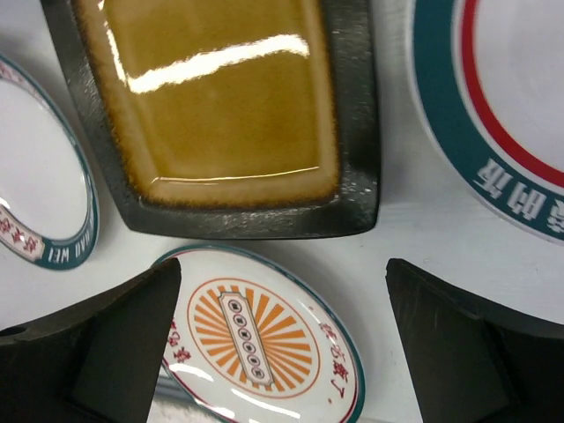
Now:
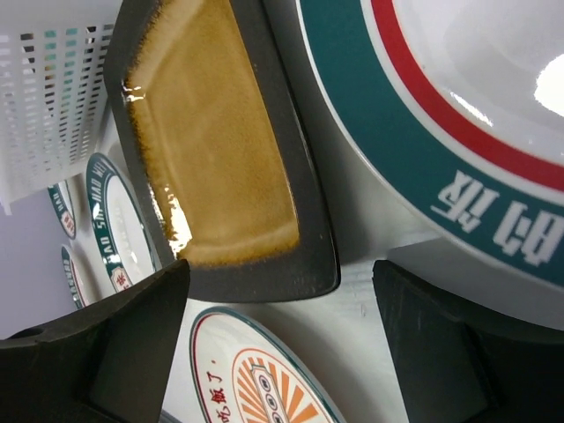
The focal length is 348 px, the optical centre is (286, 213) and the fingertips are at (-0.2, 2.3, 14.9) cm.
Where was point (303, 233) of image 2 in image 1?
[343, 186]
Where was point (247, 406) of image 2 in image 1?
[203, 328]
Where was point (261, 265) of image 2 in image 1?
[276, 208]
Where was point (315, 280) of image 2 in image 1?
[346, 224]
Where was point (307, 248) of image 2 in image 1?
[343, 198]
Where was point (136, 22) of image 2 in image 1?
out of view
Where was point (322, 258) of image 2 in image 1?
[362, 206]
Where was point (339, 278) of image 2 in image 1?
[374, 223]
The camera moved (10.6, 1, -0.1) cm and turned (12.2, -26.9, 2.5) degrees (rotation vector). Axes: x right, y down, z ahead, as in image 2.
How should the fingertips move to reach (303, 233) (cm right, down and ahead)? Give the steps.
Match in image 1: (343, 186)
Lens distortion: small
Corrected for the turn = (343, 186) rotated by (-12.2, 26.9, -2.5) degrees = (543, 257)
Parallax in x = 543 - 303 = 240 px
Pixels from centre = 543 - 286 = 257 px
Depth = (focal length * move right - pixels from centre * move ahead) / parallax = (348 * 10.6 - 257 * (-0.1)) / 240 = (3688.8 - (-25.7)) / 240 = 3714.5 / 240 = 15.5 cm
Right of the camera = (x - centre x) * depth / focal length = (303 - 286) * 15.5 / 348 = 0.8 cm
Down from the camera = (y - centre y) * depth / focal length = (233 - 213) * 15.5 / 348 = 0.9 cm
From the fingertips = (right, down, depth) - fingertips = (0.8, 0.9, 15.5) - (-0.2, 2.3, 14.9) = (1.0, -1.4, 0.6) cm
If I closed now, would that point be between the fingertips? maybe
